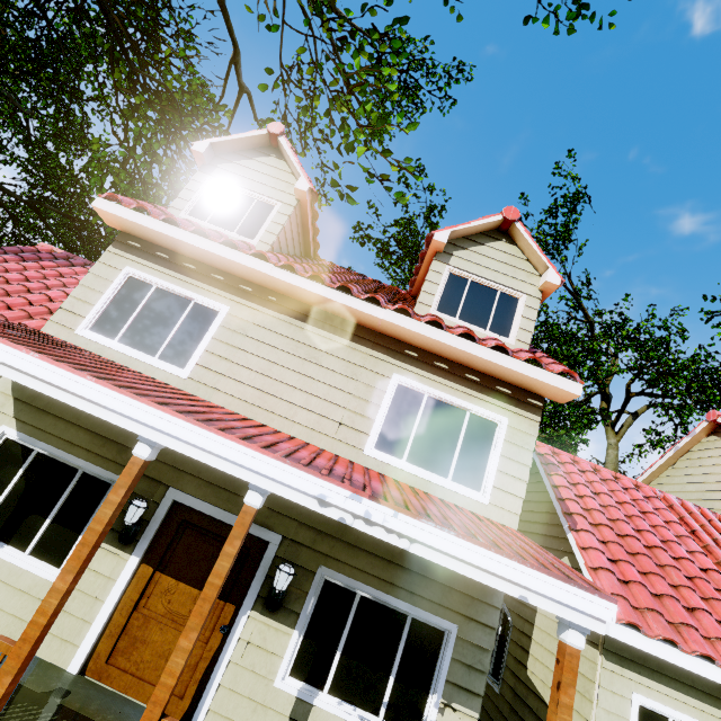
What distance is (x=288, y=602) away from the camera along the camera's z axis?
15.6ft

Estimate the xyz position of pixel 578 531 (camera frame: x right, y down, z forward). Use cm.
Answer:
(416, 325, 688)

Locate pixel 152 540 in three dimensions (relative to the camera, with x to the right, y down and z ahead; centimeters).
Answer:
(-284, 245, 492)

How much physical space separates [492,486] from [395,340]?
274cm

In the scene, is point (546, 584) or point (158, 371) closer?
point (546, 584)

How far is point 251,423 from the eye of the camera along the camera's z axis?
5.16 metres

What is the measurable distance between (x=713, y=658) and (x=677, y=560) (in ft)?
7.50

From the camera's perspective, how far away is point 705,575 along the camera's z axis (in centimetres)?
700

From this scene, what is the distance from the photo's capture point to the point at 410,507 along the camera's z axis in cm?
357

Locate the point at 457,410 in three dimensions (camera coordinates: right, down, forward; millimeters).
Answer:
(1594, 820, 5898)

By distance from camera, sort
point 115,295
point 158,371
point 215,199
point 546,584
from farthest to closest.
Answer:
point 215,199 → point 115,295 → point 158,371 → point 546,584

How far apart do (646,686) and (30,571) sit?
8912mm

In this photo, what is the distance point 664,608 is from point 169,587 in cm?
758

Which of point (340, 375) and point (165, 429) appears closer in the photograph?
point (165, 429)

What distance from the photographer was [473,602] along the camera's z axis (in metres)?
4.91

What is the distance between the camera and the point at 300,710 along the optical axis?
14.3ft

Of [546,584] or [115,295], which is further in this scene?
[115,295]

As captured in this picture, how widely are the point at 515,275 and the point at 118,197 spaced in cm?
718

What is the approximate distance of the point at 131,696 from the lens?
433cm

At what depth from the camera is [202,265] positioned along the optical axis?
6.43m

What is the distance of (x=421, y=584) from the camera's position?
494 centimetres

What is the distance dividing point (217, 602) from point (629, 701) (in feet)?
20.5

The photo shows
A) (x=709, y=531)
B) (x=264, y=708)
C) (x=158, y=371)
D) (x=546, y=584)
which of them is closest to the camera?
(x=546, y=584)
